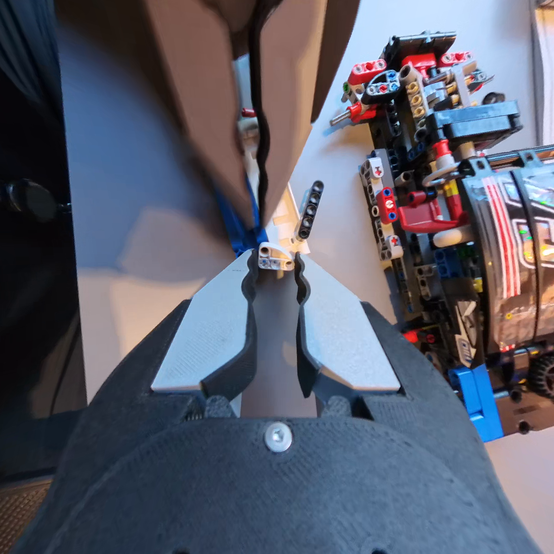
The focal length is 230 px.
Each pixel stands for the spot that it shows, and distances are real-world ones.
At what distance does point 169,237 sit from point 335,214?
0.119 m

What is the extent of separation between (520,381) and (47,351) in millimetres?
367

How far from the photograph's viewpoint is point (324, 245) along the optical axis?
0.556ft

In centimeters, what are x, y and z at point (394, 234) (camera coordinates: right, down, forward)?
(8.1, -2.9, 16.1)

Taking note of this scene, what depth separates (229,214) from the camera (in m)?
0.156

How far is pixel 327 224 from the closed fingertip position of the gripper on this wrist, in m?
0.048

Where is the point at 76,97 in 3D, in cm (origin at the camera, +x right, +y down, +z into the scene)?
(-13.8, -12.3, 16.0)

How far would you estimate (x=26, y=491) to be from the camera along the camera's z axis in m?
0.155

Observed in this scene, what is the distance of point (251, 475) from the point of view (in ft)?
0.145

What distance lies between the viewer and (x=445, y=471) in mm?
45

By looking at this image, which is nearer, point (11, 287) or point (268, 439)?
point (268, 439)

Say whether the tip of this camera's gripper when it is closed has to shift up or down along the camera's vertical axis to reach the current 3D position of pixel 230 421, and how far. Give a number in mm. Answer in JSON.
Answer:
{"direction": "down", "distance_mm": 47}

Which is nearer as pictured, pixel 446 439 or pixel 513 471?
pixel 446 439

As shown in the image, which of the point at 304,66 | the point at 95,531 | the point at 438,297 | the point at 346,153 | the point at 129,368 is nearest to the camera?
the point at 95,531

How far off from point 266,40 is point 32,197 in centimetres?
19.3

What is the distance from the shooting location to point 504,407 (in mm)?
122

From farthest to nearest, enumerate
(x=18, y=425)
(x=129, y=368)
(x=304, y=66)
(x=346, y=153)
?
(x=18, y=425), (x=346, y=153), (x=304, y=66), (x=129, y=368)

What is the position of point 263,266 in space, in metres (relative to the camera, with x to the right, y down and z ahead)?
(-0.009, -0.006, 0.147)

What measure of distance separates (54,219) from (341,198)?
222 mm

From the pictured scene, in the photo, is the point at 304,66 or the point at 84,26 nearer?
the point at 304,66

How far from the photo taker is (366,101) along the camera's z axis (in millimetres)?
154

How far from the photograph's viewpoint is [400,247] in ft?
0.513

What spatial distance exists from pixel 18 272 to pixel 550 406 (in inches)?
13.51

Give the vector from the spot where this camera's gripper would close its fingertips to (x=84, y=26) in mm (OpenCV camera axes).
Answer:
(-135, -162, 11)

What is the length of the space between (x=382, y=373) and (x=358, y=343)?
1.2 centimetres

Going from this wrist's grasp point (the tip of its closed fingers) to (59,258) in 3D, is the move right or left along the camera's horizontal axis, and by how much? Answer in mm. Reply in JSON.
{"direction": "left", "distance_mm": 182}

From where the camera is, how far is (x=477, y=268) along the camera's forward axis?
0.373ft
